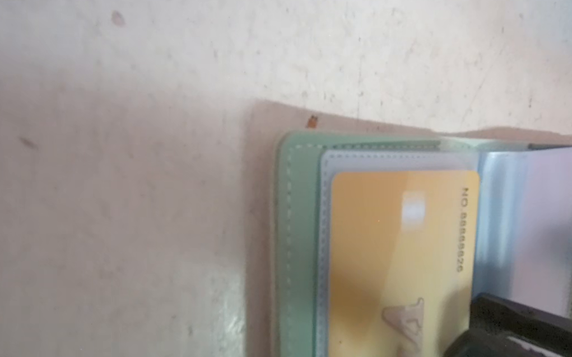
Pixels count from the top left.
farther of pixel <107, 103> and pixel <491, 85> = pixel <491, 85>
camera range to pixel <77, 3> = 74 millimetres
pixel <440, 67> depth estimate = 108 millimetres
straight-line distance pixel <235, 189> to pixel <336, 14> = 46 millimetres
